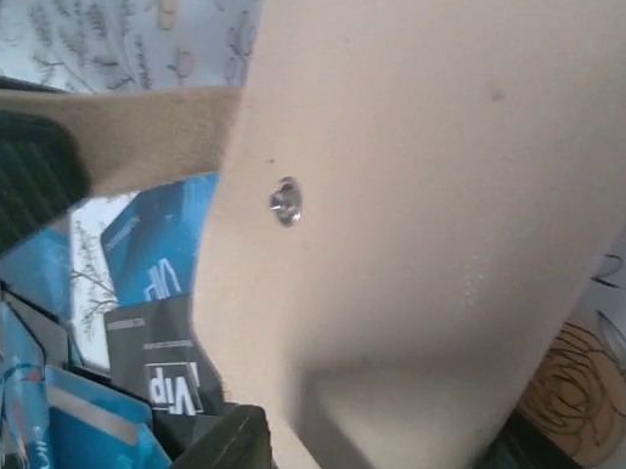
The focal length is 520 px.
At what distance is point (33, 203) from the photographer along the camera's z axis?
9.9cm

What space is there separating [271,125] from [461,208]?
5.1cm

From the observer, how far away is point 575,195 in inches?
2.89

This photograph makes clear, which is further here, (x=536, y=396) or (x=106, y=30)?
(x=106, y=30)

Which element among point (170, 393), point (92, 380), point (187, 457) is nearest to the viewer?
point (187, 457)

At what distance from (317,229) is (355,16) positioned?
0.041 m

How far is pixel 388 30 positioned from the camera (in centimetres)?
9.2

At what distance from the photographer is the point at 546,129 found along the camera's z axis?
0.240ft

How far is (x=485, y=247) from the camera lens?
0.264 ft

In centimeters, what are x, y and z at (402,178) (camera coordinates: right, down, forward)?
(1.6, -1.0, 9.0)

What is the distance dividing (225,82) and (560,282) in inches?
3.89

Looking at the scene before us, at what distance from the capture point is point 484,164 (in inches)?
3.13

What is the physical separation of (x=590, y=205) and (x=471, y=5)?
0.036 m

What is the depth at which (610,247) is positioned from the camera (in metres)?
0.076

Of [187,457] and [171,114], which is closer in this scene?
[187,457]

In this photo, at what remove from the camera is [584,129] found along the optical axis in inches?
2.78

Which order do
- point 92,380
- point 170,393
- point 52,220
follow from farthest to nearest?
point 92,380 → point 170,393 → point 52,220

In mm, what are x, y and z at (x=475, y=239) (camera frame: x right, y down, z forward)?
(26, 1, 81)

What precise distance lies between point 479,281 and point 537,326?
0.012 metres

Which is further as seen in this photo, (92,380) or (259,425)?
(92,380)

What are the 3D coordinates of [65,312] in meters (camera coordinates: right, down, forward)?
(-0.103, 0.033, 0.228)

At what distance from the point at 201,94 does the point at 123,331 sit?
0.108 meters

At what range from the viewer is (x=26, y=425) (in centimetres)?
26.8
